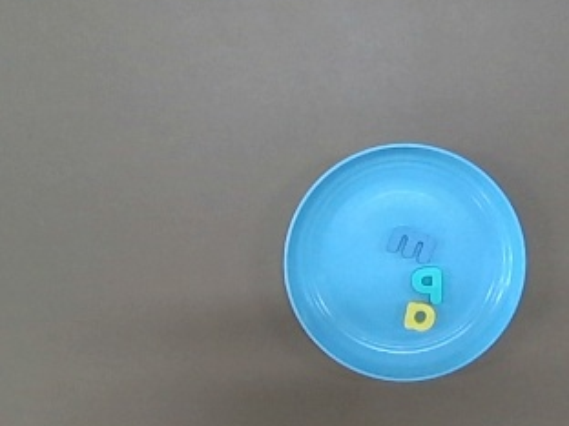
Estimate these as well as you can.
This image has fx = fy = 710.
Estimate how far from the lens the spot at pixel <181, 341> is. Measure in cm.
61.8 centimeters
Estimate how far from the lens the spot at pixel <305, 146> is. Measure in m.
0.592 meters
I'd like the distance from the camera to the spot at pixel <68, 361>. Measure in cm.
63.0 centimeters
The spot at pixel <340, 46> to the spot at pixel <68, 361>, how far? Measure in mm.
358 millimeters
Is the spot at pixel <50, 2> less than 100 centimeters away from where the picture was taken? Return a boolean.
True
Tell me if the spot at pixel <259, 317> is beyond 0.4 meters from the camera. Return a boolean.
True
